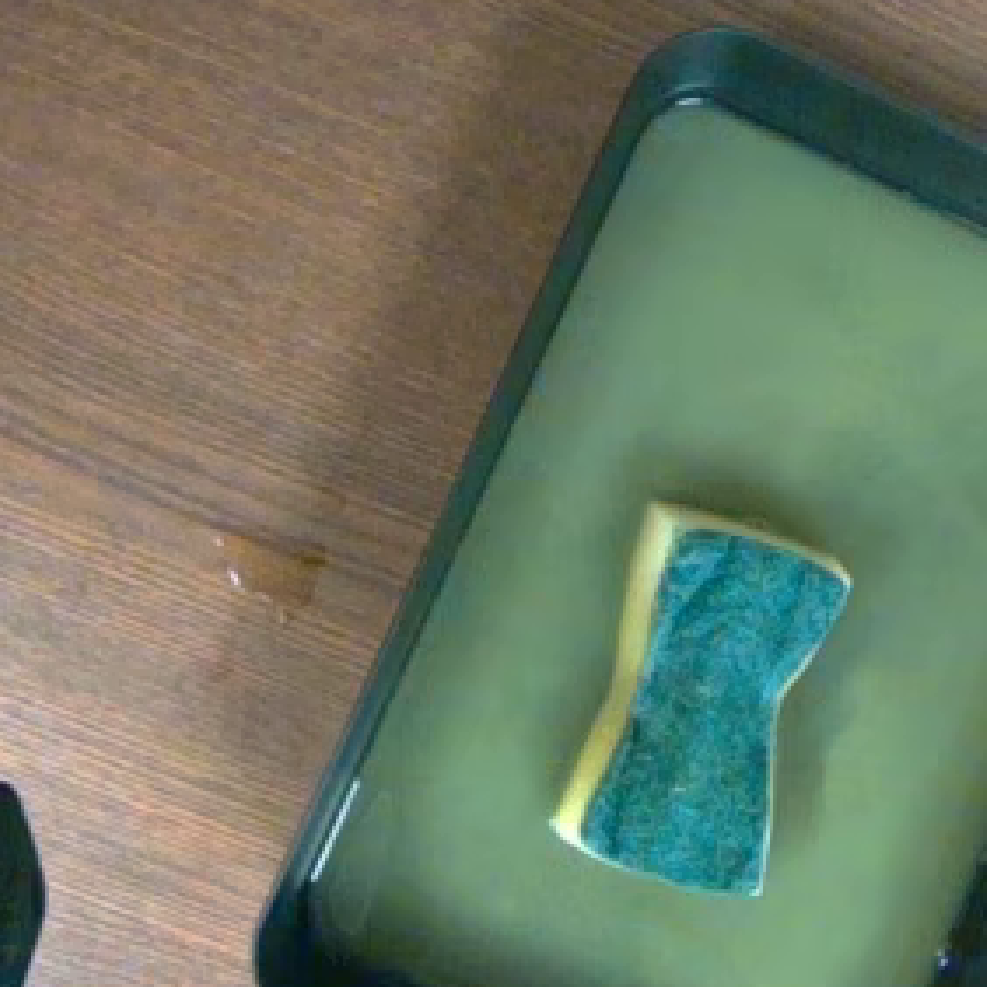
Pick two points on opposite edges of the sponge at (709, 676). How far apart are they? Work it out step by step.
Actual size ≈ 9.0 cm
Endpoints: (651, 873), (753, 531)
Size in the image = √((753 − 651)² + (873 − 531)²) = 357 px
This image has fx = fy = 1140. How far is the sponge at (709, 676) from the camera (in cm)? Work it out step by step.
Distance from the camera = focal length × actual size ÷ size in the image = 1140 × 9.0 ÷ 357 = 28.7 cm
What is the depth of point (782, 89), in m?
0.303
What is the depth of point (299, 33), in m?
0.316
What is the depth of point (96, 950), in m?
0.303
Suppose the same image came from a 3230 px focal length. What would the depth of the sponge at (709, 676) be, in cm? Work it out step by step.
Distance from the camera = focal length × actual size ÷ size in the image = 3230 × 9.0 ÷ 357 = 81.4 cm
